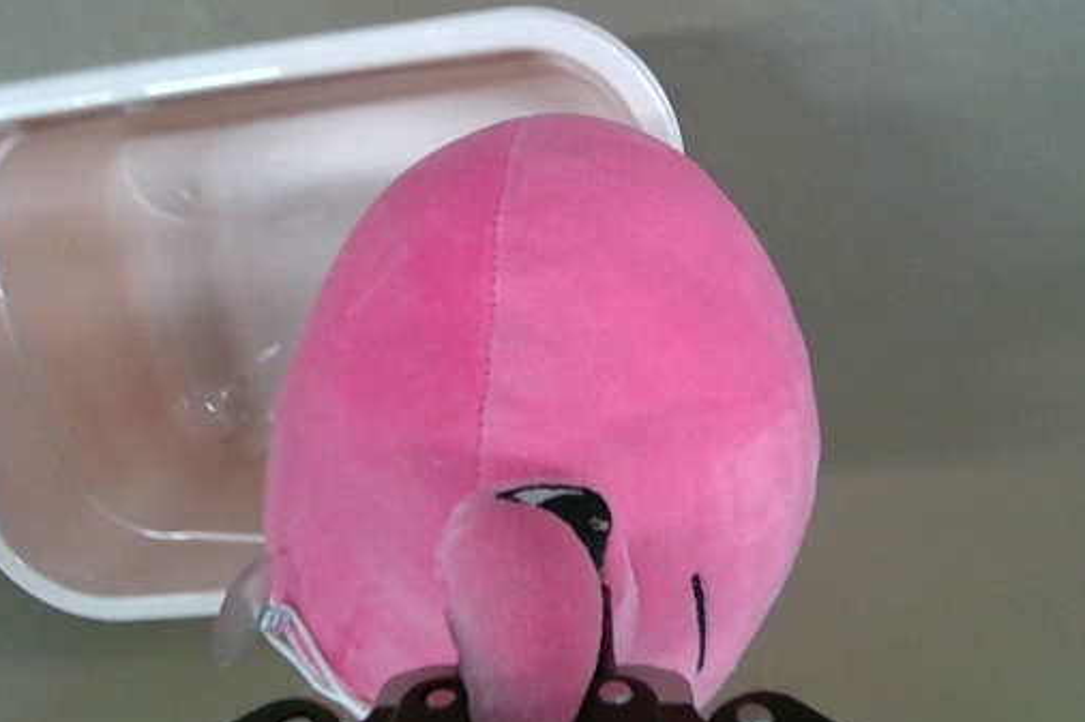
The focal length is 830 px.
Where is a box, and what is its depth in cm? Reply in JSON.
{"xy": [127, 228], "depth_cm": 45.2}
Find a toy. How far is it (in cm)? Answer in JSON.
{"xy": [545, 403], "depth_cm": 17.3}
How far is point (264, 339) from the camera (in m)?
0.479
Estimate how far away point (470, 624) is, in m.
0.122
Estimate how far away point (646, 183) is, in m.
0.214
